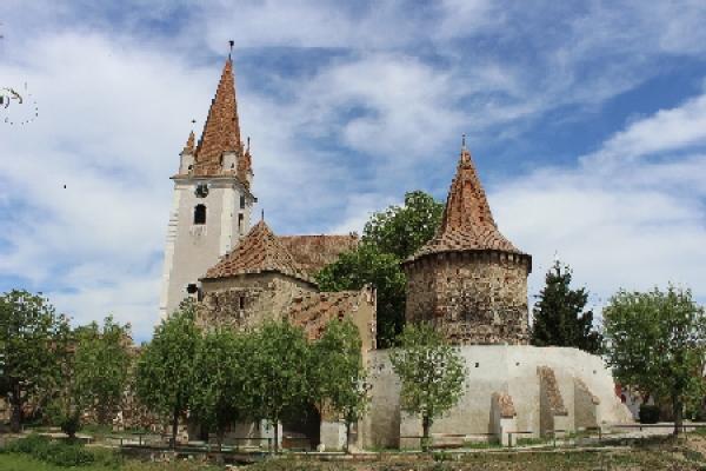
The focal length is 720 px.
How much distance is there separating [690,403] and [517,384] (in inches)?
278

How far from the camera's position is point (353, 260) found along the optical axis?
47.5 meters

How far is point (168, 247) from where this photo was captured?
184ft

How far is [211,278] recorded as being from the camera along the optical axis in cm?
4128

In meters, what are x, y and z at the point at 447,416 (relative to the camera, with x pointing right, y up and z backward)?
(4.18, -7.98, -31.91)

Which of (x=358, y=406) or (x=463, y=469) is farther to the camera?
(x=358, y=406)

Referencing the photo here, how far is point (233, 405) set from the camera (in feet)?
105

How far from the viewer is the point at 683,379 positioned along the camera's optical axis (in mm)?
29062

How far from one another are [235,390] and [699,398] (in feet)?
63.5

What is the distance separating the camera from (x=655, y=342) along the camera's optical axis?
97.7ft

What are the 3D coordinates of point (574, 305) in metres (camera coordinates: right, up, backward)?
(15.45, -4.88, -50.31)

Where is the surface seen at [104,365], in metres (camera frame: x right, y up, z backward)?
(-13.51, -7.06, -39.22)

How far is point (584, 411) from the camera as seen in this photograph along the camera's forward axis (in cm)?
3294

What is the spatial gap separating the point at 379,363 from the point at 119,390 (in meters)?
15.4

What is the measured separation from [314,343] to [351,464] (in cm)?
667

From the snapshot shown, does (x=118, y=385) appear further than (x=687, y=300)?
Yes

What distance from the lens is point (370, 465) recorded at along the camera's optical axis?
2678 cm

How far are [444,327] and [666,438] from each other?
1177 centimetres

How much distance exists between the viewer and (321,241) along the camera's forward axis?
56969 millimetres

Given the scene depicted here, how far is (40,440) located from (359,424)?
48.9 feet

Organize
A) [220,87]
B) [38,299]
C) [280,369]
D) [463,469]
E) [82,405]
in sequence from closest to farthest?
[463,469], [280,369], [82,405], [38,299], [220,87]

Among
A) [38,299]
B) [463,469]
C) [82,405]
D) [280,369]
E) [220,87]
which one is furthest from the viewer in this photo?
[220,87]
